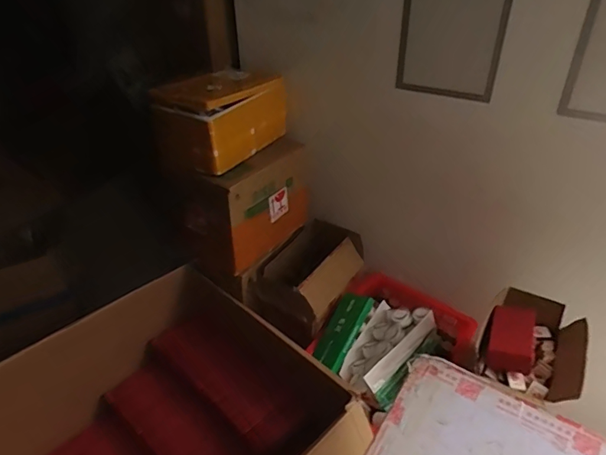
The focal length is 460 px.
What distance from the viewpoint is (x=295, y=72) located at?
121.7 cm

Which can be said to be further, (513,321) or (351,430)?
(513,321)

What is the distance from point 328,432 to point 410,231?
3.486 ft

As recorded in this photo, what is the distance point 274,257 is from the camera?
134.8 cm

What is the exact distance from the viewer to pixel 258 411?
3.838ft

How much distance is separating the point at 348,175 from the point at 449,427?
1.033 m

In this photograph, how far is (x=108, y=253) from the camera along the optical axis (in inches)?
65.40

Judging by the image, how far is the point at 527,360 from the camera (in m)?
1.061

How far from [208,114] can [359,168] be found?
681 millimetres

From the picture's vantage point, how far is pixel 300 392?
1.118 meters

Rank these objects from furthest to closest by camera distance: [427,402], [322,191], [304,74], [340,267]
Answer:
[322,191] > [340,267] > [304,74] > [427,402]

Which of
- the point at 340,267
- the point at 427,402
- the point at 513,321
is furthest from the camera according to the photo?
the point at 340,267

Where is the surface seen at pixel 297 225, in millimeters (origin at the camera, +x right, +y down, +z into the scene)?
(-16, -6, 1441)

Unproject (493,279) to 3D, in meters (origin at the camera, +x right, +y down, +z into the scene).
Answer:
(0.758, 0.206, 1.848)

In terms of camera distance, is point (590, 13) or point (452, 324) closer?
point (590, 13)

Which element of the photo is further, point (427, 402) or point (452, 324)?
point (452, 324)

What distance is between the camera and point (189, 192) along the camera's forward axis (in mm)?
1364

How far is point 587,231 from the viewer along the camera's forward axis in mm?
1222

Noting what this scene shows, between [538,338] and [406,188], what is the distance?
0.742 metres

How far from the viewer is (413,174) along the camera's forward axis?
1.705 meters

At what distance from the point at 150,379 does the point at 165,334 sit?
0.454 ft

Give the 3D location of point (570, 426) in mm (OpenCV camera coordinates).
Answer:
(415, 309, 721)

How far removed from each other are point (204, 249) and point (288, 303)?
290 millimetres
